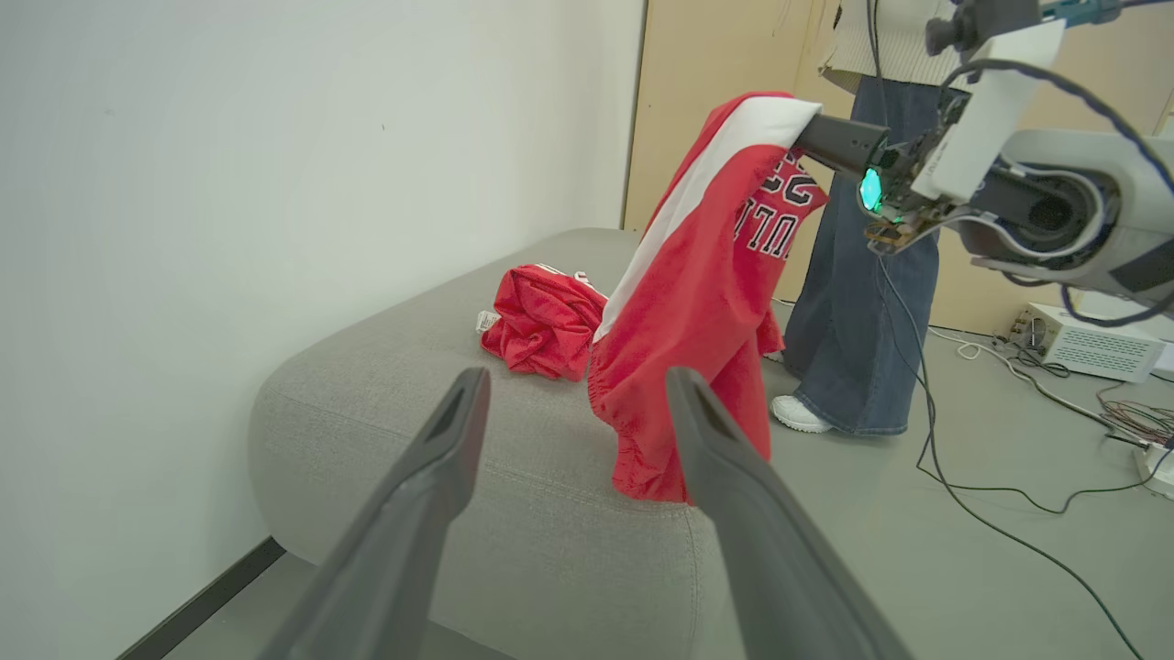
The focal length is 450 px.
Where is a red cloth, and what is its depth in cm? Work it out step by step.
Pixel: (548, 303)
Edge pixels: (527, 373), (559, 273)
Size in pixels = sqrt((559 - 527)**2 + (373 - 273)**2) = 105 px
Actual size ~ 10.9 cm
Distance = focal length * actual size / size in pixels = 450 * 10.9 / 105 = 46.7 cm
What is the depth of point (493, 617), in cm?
40.7
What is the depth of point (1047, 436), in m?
1.030
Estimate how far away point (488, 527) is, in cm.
38.6
